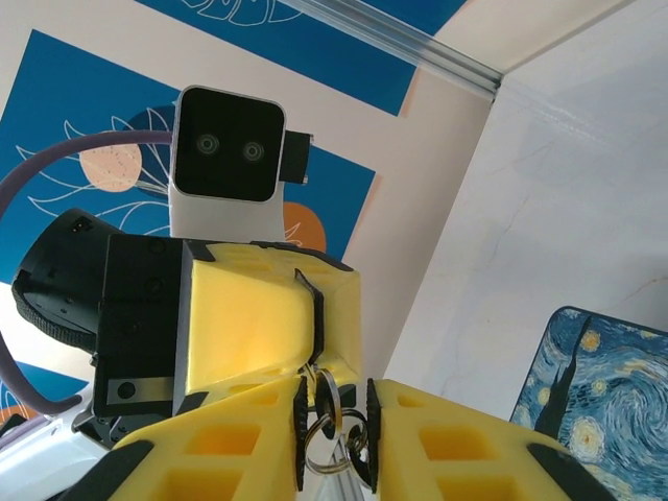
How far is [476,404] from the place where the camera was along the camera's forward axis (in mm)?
439

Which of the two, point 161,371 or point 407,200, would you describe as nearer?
point 161,371

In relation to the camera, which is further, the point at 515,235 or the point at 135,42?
the point at 135,42

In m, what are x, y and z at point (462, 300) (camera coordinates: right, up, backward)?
(0.177, -0.069, -0.547)

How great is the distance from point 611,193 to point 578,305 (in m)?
0.107

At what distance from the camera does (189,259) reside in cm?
11.8

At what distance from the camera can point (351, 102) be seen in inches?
28.83

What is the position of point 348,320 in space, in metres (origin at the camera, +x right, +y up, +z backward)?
(0.004, -0.018, -0.105)

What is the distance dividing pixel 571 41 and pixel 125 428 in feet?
2.094

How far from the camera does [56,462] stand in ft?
0.972

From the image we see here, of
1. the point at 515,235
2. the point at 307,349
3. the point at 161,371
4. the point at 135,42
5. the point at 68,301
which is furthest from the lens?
the point at 135,42

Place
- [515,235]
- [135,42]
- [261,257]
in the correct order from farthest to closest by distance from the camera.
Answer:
[135,42], [515,235], [261,257]

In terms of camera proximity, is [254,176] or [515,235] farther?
[515,235]

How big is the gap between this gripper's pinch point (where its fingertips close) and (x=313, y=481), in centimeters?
83.4

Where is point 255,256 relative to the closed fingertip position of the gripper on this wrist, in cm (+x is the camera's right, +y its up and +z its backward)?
(-2.5, 3.2, -3.2)

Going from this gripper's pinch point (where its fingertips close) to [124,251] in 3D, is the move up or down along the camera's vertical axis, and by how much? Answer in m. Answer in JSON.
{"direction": "up", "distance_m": 0.033}

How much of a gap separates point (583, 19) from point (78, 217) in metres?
0.624

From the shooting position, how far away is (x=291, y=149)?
6.99 inches

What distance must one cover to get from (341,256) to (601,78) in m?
0.464

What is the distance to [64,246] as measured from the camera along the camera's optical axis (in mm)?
204

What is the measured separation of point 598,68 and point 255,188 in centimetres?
46.9

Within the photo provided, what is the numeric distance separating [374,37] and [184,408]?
2.462 feet

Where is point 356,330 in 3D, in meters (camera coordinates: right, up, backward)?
(0.007, -0.023, -0.114)

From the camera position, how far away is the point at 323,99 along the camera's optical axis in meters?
0.725

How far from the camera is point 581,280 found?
36.3 cm

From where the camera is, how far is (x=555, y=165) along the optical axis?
461 millimetres

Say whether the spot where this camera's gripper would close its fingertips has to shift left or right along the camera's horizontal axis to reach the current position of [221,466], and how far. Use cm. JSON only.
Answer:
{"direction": "left", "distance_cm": 1.7}
